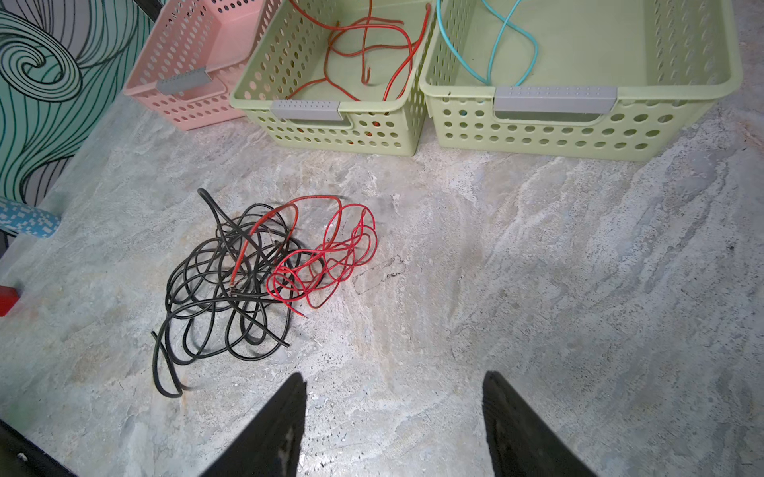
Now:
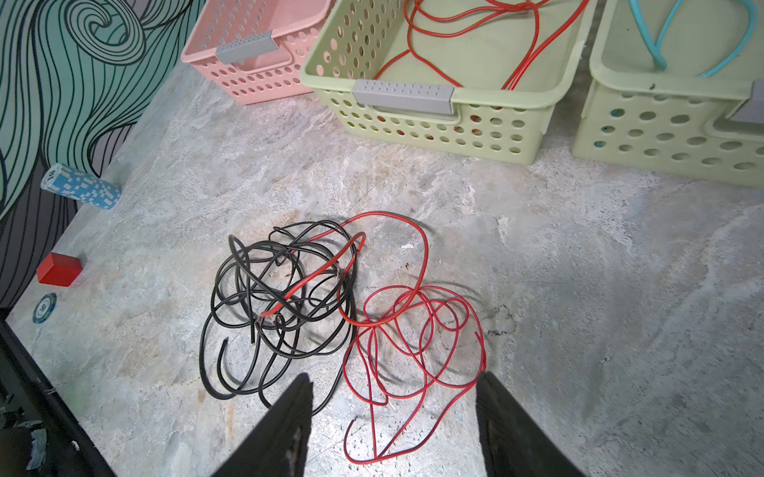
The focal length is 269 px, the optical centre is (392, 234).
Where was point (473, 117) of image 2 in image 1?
[361, 122]
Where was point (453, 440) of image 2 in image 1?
[364, 356]
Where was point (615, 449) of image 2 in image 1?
[467, 333]
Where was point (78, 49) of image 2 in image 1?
[10, 88]
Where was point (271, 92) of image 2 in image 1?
[210, 117]
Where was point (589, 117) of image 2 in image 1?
[434, 117]
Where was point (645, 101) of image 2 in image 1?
[456, 103]
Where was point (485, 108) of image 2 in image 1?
[365, 115]
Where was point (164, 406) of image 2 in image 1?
[118, 397]
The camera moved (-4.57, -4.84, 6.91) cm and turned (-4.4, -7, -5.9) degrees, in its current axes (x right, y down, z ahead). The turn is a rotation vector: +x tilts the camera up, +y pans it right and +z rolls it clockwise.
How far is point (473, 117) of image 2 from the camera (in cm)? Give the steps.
Same point in image 1: (361, 122)
Lens distortion: small
Corrected for the turn = (361, 122) rotated by (4.4, 7, 5.9) degrees = (407, 96)
Parallax in x = 407 - 473 = -66 px
Pixels from centre = 407 - 392 = 15 px
Depth = (focal length * move right - pixels from centre * move ahead) / parallax = (269 * (-4.57) - 15 * 6.91) / (-66) = (-1229.33 - 103.65) / (-66) = -1332.98 / (-66) = 20.2 cm
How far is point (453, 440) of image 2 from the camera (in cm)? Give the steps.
Same point in image 1: (364, 356)
Lens distortion: small, but non-square pixels can throw off triangulation
Depth ≈ 18.2 cm
